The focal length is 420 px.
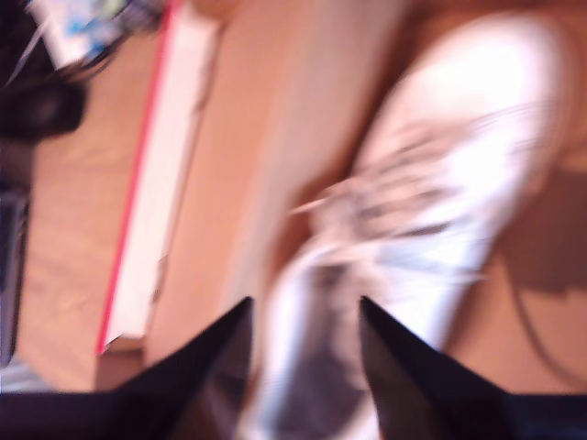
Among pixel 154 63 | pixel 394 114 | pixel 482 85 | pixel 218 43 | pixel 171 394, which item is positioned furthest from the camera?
pixel 154 63

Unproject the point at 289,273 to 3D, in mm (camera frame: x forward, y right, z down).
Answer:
(233, -5, 30)

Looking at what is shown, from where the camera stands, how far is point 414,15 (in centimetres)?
28.4

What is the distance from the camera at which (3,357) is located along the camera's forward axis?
1.737 feet

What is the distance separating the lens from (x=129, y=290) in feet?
1.304

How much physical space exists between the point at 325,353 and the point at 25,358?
1.501 ft

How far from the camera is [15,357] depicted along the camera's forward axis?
536 millimetres

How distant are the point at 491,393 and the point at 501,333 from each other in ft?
0.643

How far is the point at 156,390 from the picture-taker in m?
0.078

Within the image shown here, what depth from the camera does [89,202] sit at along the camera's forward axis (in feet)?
1.591

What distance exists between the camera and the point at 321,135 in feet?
0.864

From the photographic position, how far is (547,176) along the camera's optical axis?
24.1 centimetres

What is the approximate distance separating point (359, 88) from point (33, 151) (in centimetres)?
49.2

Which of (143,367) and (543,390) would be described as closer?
(543,390)

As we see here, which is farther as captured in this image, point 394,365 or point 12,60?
point 12,60

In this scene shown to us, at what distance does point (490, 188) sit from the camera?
211 millimetres

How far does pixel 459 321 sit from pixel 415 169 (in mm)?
106

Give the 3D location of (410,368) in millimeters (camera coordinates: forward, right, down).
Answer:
(88, 23, 31)

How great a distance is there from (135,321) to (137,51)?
293mm

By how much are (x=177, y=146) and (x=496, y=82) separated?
274mm

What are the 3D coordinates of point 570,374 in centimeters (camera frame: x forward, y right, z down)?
(22.8, 14.8, 8.4)

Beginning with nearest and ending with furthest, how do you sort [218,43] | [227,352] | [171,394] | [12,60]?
[171,394]
[227,352]
[218,43]
[12,60]

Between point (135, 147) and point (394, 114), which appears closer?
point (394, 114)
